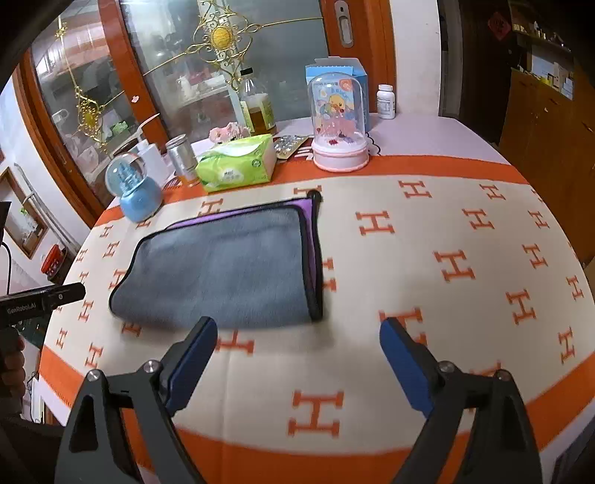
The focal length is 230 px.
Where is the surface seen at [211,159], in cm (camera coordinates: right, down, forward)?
(-15.8, -17.5, 36.7)

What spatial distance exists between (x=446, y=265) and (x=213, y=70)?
0.79 metres

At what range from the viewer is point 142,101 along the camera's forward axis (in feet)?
1.70

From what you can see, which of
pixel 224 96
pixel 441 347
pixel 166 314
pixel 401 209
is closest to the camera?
pixel 441 347

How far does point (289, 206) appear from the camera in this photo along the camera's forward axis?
12.47 inches

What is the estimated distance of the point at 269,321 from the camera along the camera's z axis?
0.21m

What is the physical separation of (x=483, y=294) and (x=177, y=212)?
0.51 meters

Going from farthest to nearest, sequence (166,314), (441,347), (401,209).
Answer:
(401,209) → (166,314) → (441,347)

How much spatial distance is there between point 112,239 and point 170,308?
345 millimetres

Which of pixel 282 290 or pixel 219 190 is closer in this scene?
pixel 282 290

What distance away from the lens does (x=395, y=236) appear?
275 mm

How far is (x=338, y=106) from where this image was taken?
0.30 metres

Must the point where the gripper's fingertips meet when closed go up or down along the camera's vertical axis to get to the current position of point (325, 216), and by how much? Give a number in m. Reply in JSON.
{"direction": "up", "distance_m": 0.092}

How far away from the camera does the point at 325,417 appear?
6.50 inches

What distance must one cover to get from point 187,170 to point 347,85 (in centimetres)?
35.3

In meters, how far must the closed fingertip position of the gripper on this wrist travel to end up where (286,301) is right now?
0.09

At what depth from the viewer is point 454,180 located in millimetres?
327

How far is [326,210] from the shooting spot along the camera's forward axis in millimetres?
324

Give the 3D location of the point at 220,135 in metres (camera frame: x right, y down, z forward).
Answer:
(-0.180, -0.277, 0.449)

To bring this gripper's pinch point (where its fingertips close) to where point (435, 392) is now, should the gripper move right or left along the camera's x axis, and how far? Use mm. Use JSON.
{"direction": "right", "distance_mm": 46}

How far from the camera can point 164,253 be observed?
12.37 inches

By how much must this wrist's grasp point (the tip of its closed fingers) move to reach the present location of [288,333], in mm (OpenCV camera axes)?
(-12, 43, 93)

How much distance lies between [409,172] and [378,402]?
0.36 metres

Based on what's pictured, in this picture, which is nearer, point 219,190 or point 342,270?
point 342,270

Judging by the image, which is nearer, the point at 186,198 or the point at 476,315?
the point at 476,315

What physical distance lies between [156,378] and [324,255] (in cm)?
23.3

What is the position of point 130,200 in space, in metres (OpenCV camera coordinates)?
(-0.344, -0.113, 0.363)
